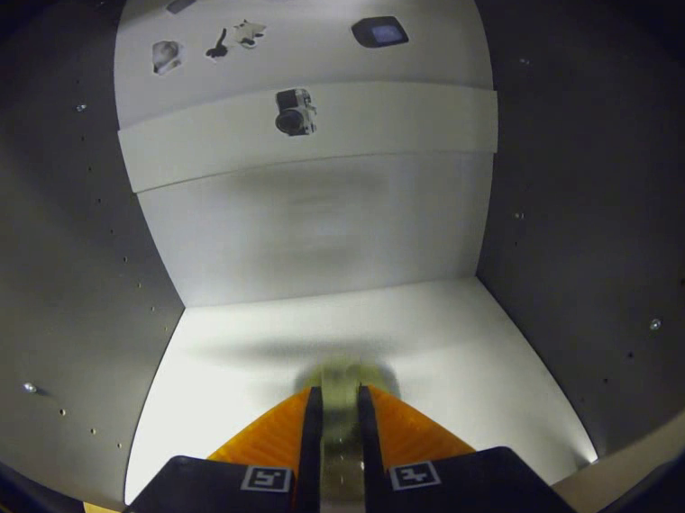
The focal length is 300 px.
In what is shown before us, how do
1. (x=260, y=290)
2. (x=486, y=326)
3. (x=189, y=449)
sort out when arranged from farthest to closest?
(x=260, y=290) → (x=486, y=326) → (x=189, y=449)

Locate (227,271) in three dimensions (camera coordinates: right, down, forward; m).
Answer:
(-0.119, 0.017, 0.290)

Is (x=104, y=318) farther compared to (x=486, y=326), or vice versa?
(x=486, y=326)

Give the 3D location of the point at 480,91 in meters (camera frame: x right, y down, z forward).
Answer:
(0.126, -0.175, 0.208)

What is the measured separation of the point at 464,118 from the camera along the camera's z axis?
22.4 cm

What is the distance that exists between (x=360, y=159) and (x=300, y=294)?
174mm

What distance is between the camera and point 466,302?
0.29m

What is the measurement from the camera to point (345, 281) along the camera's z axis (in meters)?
0.31

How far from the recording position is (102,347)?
15.7 centimetres

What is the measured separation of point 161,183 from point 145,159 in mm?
31

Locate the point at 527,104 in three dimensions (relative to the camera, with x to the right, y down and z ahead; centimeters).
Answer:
(14.9, -14.2, 17.2)

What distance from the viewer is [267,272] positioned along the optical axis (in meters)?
0.30

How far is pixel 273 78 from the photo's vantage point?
0.19 meters

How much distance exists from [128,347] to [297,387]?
15.2cm

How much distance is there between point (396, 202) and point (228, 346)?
0.23 meters

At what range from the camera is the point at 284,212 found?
0.856 feet

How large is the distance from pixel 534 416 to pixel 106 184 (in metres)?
0.41

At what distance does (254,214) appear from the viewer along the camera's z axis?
0.26m

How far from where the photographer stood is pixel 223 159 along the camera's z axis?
0.23 m

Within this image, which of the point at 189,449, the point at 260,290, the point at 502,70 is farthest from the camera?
the point at 260,290

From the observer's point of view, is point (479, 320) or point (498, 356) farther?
point (479, 320)

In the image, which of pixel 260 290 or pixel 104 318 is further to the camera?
pixel 260 290

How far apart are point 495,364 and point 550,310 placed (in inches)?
2.81
